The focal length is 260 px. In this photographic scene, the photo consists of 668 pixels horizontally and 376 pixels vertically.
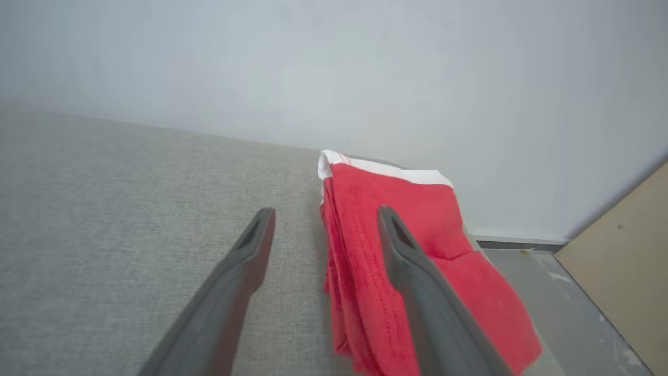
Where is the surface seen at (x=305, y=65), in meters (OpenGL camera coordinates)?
(-0.040, 0.200, -0.358)

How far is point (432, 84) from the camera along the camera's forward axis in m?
0.403

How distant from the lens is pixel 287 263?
16.8cm

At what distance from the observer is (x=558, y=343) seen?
0.571 meters

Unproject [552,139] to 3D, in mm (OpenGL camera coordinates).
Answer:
(446, 136, -500)

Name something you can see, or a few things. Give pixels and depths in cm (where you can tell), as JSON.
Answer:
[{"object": "folded red garment", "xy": [437, 221]}, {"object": "floor strip", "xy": [563, 298], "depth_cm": 69.2}, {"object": "pale wall", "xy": [365, 79], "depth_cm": 38.3}]

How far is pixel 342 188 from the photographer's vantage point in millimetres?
163

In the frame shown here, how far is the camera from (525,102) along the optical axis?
0.440m

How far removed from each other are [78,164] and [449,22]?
45.0cm

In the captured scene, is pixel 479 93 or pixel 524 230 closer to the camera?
pixel 479 93

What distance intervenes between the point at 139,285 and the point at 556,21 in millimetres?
592

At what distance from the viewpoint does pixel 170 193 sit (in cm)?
18.1

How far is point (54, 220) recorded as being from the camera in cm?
13.8

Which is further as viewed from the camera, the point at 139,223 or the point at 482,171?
the point at 482,171

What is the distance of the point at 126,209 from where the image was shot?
16.0cm

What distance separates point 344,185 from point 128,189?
14.9 centimetres

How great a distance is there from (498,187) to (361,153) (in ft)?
1.130

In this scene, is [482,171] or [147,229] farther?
[482,171]
